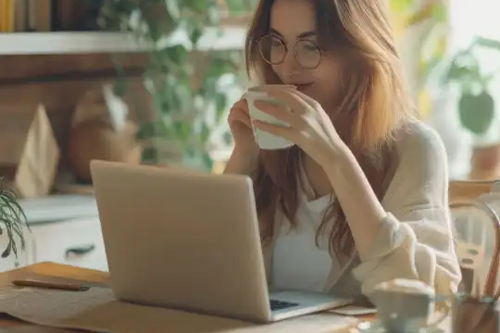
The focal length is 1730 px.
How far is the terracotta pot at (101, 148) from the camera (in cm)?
511.7
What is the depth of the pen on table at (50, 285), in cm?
315.6
